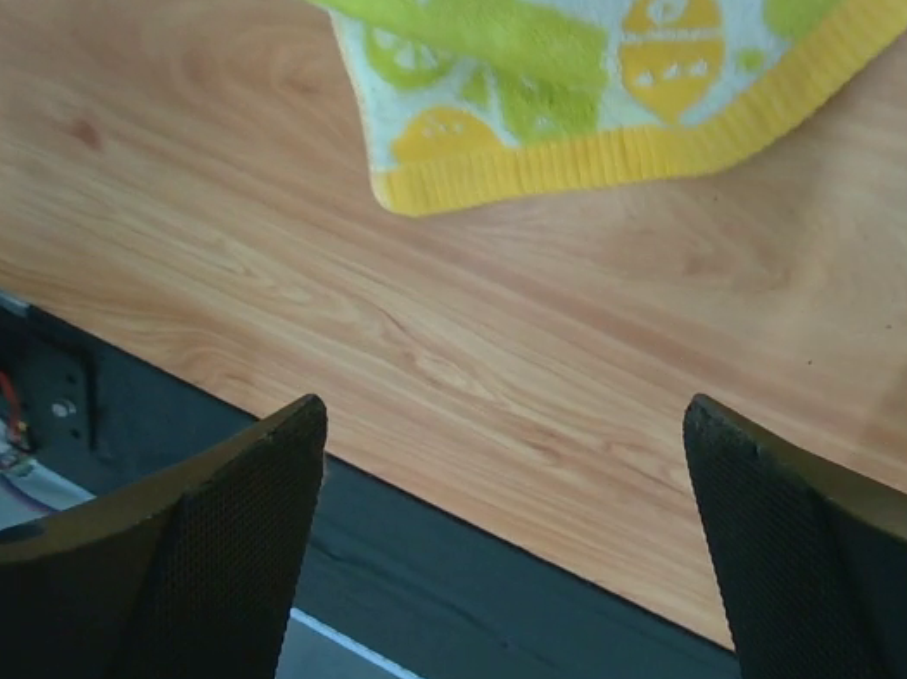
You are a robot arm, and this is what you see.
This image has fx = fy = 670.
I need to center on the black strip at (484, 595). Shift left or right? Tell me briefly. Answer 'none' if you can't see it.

Horizontally, the black strip at (484, 595) is offset from the gripper to the left.

